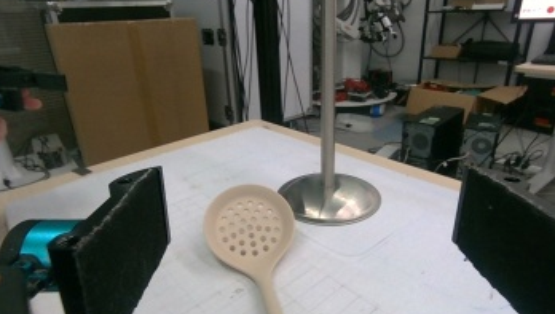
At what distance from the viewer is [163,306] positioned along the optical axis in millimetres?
320

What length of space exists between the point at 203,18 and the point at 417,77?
2159mm

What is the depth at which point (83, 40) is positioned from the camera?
1.736 m

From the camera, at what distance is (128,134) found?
1.975 meters

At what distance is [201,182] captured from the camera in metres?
0.562

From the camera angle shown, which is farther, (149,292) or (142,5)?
(142,5)

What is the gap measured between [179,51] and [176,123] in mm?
418

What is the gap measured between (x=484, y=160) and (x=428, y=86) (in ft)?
4.175

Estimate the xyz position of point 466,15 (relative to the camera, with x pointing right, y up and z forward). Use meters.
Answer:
(1.609, 1.207, 2.994)

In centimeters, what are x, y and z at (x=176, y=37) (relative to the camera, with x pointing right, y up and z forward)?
(-57.0, 67.2, 196.8)

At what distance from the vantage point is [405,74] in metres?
3.525

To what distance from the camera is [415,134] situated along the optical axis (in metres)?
1.730

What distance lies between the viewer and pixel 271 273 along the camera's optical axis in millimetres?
355

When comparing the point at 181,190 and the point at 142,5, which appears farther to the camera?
the point at 142,5

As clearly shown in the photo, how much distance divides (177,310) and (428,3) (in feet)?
11.570

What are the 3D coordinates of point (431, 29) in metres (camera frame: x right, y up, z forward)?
(1.417, 1.173, 3.236)

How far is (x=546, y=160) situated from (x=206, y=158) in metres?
1.804

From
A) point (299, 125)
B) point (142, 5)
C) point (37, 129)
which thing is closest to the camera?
point (142, 5)

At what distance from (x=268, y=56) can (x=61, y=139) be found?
1.725 meters

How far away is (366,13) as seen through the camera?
3250mm

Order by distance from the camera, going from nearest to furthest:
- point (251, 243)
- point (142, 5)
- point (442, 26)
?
point (251, 243)
point (142, 5)
point (442, 26)

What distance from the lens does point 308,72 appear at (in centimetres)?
272.6

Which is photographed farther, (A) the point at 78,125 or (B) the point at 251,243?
(A) the point at 78,125
